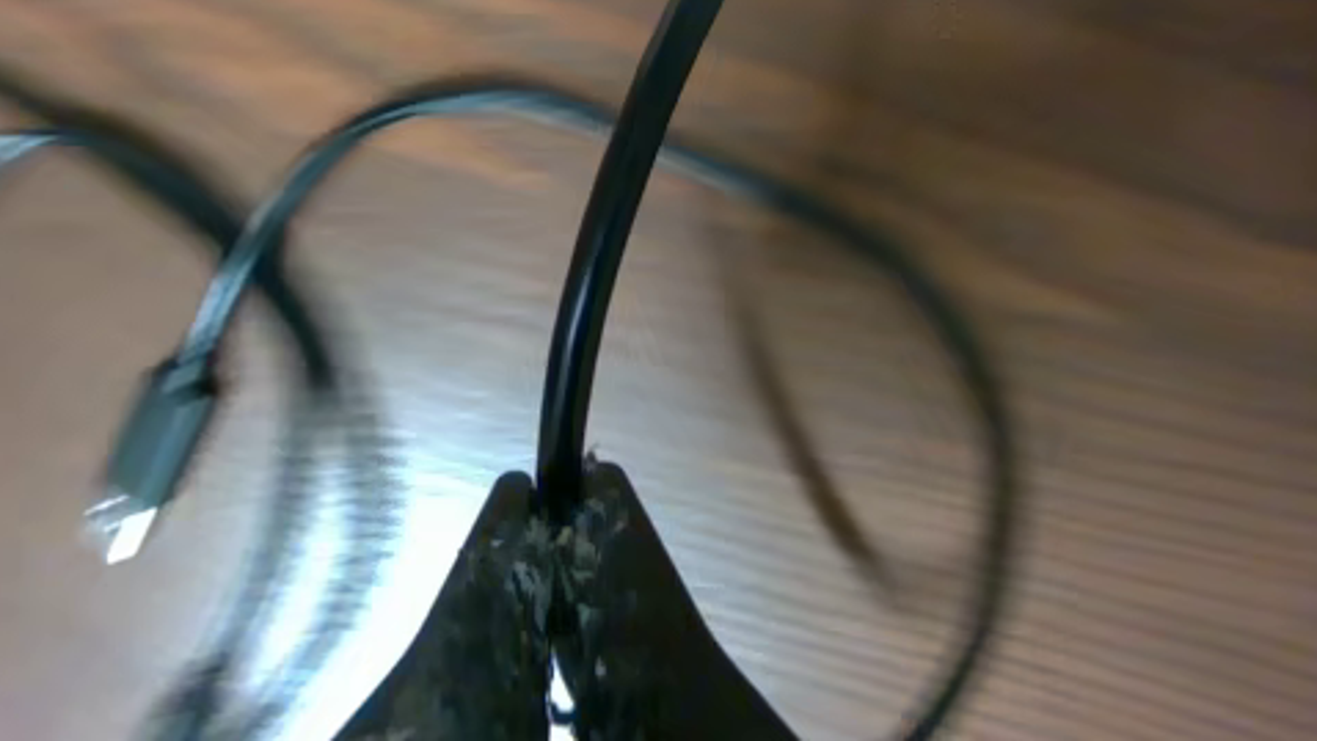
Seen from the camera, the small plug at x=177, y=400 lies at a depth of 184 mm.
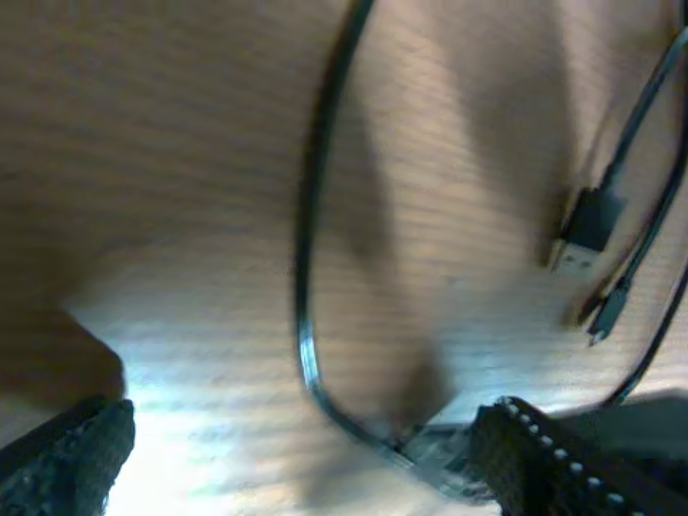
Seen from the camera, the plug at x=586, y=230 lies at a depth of 170 mm.
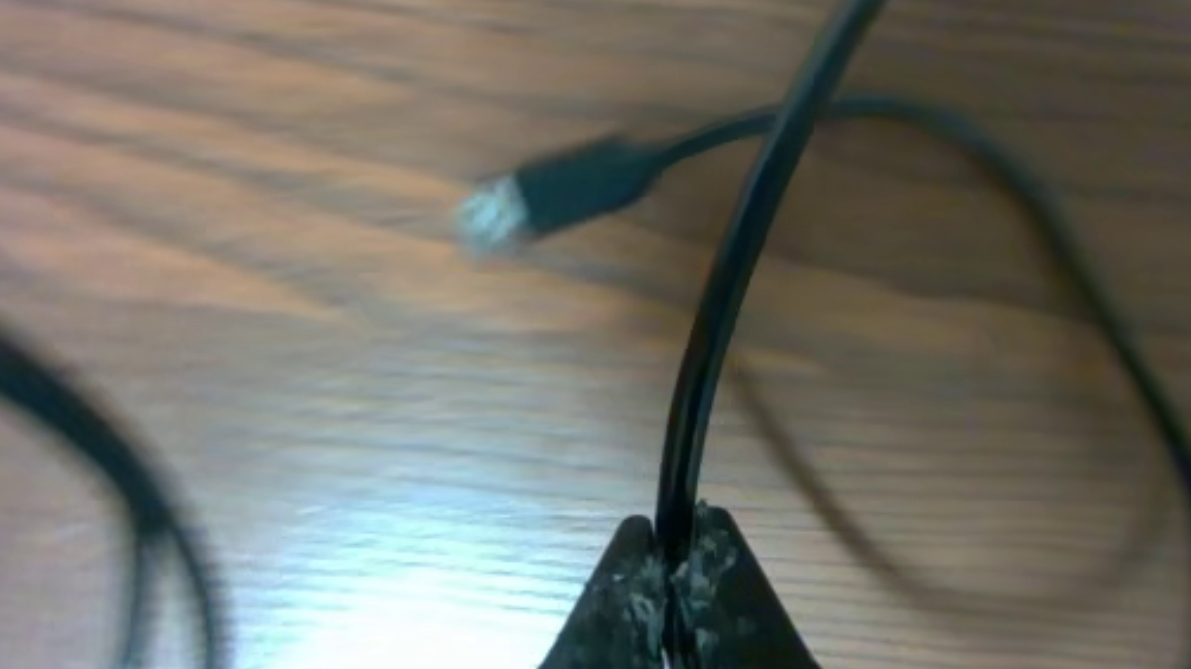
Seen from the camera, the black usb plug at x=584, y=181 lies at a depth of 170 mm.
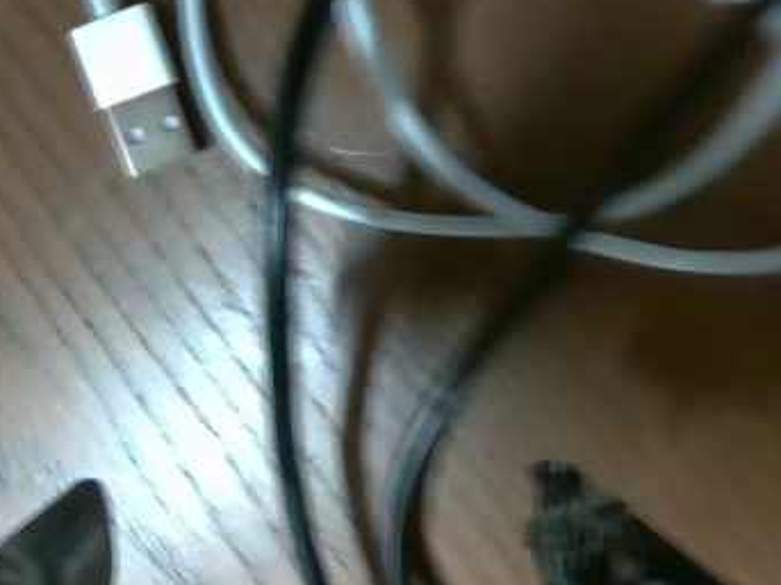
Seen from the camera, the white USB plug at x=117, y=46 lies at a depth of 124 mm.
